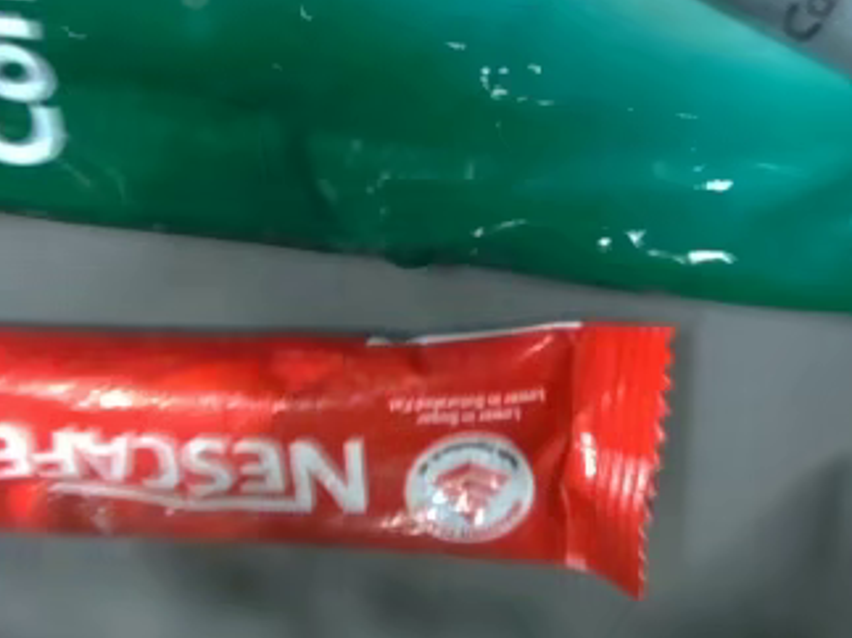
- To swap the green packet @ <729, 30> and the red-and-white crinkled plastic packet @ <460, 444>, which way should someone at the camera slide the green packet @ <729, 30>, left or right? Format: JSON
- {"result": "left"}
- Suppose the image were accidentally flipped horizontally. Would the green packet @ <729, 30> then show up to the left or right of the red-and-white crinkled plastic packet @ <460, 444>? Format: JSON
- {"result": "left"}
